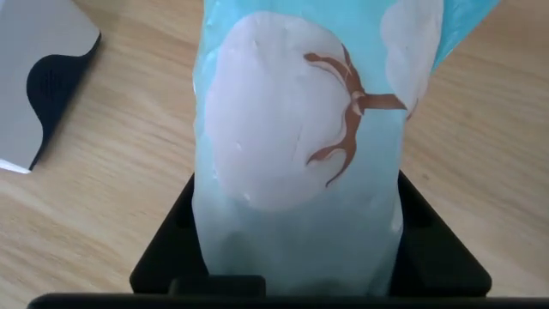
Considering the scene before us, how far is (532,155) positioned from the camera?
0.573 feet

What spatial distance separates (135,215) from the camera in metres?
0.16

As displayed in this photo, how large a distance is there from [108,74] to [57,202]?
92 millimetres

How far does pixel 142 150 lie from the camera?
0.18 meters

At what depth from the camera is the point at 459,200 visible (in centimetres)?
17.8

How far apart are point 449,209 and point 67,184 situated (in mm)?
236

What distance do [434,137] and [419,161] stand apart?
2.1 centimetres

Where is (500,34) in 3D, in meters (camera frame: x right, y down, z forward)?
(0.161, -0.087, 0.202)

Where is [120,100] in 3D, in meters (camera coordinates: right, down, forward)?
(-0.104, -0.037, 0.190)

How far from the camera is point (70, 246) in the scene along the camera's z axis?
159 millimetres

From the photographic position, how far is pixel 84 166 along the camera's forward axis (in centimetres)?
17.4

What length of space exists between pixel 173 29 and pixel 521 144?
0.814 ft

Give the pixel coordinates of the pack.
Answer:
[300, 129]

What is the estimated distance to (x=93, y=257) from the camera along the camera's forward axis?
156 mm

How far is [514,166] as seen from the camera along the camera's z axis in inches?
6.94
